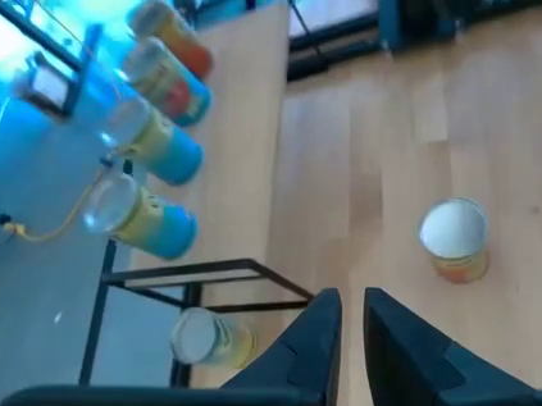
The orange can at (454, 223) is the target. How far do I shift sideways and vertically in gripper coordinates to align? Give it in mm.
The in-plane displacement from the gripper axis to the orange can at (454, 223) amounts to 133 millimeters right and 77 millimeters down.
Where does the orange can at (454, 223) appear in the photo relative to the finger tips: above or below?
In the photo, the orange can at (454, 223) is above the finger tips.
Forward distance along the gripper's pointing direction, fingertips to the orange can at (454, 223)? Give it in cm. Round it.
Measured along the approach axis, the fingertips are short of the orange can at (454, 223) by 30 centimeters.
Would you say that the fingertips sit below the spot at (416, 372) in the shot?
No.
